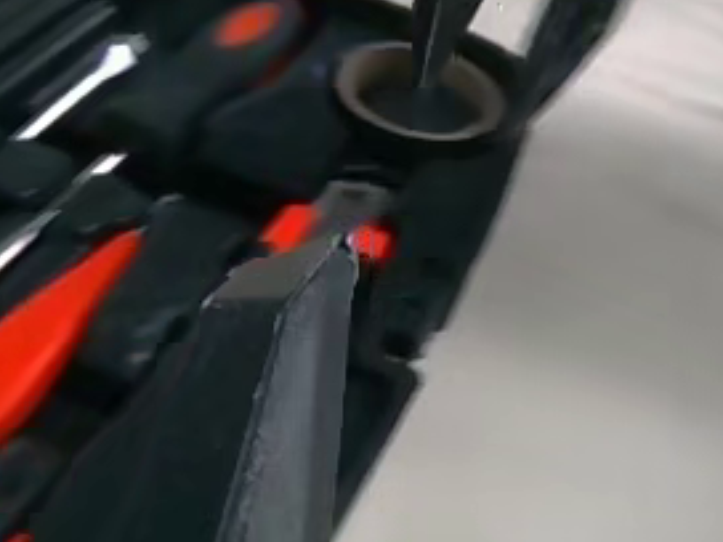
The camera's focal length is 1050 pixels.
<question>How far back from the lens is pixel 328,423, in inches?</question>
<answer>3.5</answer>
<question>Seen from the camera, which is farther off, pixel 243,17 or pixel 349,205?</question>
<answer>pixel 243,17</answer>
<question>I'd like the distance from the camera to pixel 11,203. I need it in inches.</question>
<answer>9.6</answer>
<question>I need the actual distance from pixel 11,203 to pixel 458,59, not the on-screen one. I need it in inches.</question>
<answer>5.1</answer>
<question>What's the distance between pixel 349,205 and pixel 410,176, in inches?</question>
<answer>0.8</answer>
